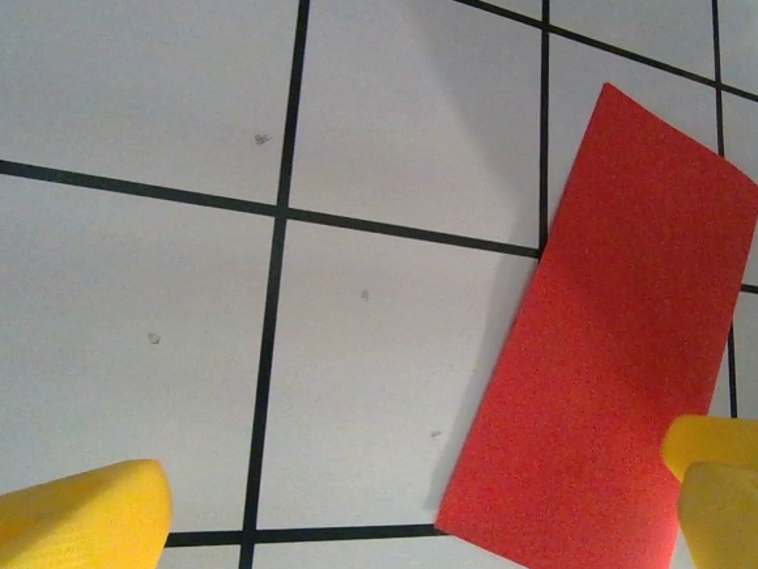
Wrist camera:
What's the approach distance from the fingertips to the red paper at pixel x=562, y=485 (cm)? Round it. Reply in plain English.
The axial distance from the jaws to the red paper is 7 centimetres.
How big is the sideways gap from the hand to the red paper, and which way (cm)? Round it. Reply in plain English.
The lateral move that lines the hand up with the red paper is 5 centimetres right.
